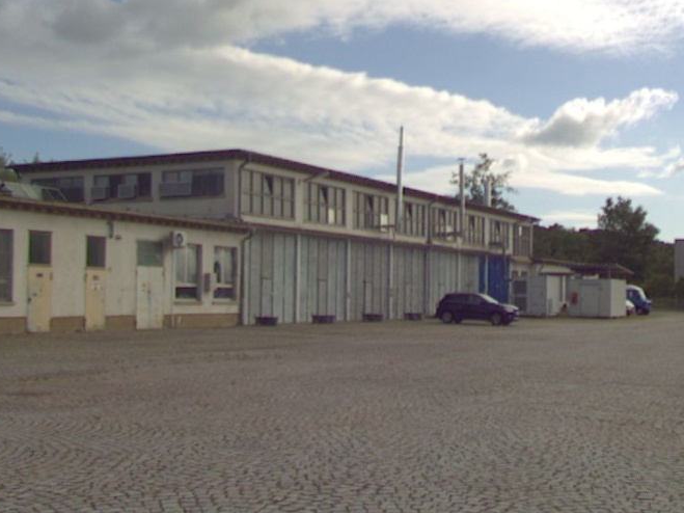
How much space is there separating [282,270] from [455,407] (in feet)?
116

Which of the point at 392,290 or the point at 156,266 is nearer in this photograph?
the point at 156,266

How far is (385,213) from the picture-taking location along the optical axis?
189 feet

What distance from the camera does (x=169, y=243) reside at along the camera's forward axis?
39.5 m

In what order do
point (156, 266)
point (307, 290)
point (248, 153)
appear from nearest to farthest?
point (156, 266) → point (248, 153) → point (307, 290)

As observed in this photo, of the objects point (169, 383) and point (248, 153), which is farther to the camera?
point (248, 153)

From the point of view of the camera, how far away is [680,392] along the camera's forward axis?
53.4 ft

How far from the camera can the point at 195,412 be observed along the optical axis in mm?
11999

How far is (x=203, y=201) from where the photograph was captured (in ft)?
148

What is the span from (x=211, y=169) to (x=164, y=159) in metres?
2.17

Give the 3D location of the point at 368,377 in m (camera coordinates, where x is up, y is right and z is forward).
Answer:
(-2.08, 0.50, 18.35)

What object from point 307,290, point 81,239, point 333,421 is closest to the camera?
point 333,421

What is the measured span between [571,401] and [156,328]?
26827 mm

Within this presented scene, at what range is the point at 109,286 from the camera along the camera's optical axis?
36891 mm

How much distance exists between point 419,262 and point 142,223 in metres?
26.0

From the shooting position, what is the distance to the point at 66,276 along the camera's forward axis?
115 ft

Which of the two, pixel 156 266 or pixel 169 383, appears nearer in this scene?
pixel 169 383

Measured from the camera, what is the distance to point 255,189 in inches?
1825

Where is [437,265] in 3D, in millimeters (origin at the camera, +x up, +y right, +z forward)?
(-520, 5969, 63800)

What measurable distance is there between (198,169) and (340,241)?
1006 centimetres

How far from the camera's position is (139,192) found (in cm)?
4720

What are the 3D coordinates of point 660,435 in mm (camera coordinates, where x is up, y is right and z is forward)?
(-1760, 3225, 10345)

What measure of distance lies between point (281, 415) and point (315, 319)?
38794 mm
